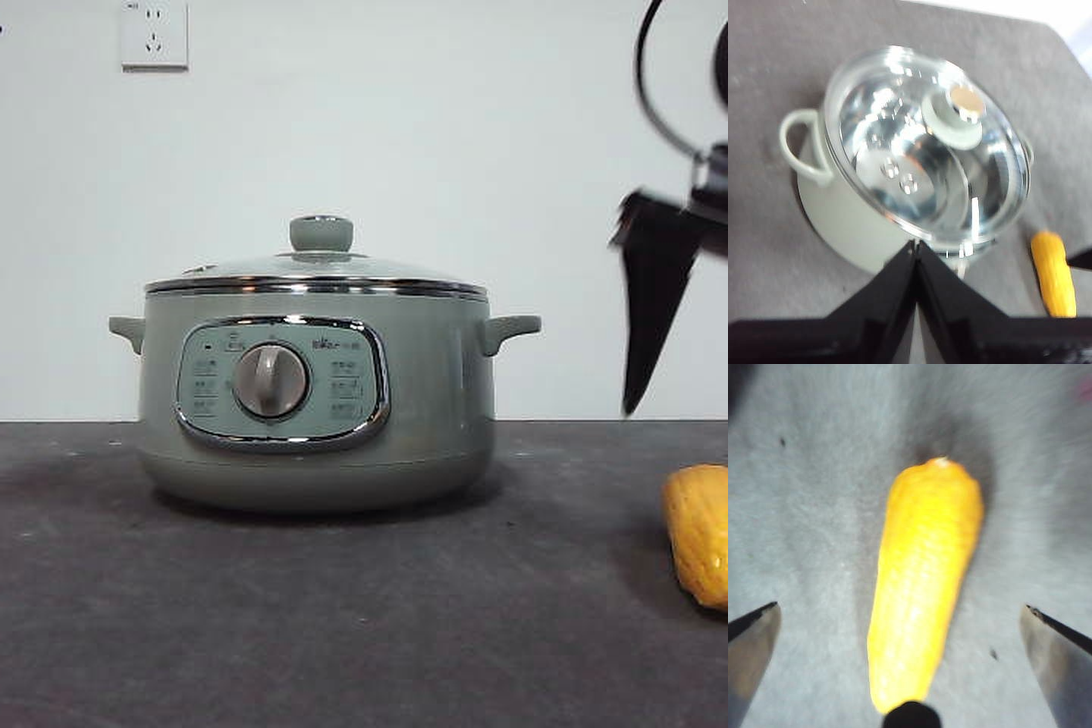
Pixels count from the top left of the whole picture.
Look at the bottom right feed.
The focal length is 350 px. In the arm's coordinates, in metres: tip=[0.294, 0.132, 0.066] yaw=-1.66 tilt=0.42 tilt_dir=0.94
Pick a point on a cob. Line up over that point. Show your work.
Cob: pixel (921, 584)
Where the gripper would land: (928, 592)
Error right in the image ≈ -0.003 m
Error up in the image ≈ 0.004 m
Image right, in the arm's axes = (cos(yaw), sin(yaw)) = (cos(-1.66), sin(-1.66)) = (-0.089, -0.996)
Image up, in the arm's axes = (-sin(yaw), cos(yaw)) = (0.996, -0.089)
Move = error right · image right + error up · image up = -0.003 · (-0.089, -0.996) + 0.004 · (0.996, -0.089) = (0.004, 0.003) m
New position = tip + move = (0.294, 0.132) + (0.004, 0.003) = (0.298, 0.135) m
Length of the move = √(0.004² + 0.003²) = 0.005 m
Lined up before the move (within 0.02 m)? 0.005 < 0.02, so yes
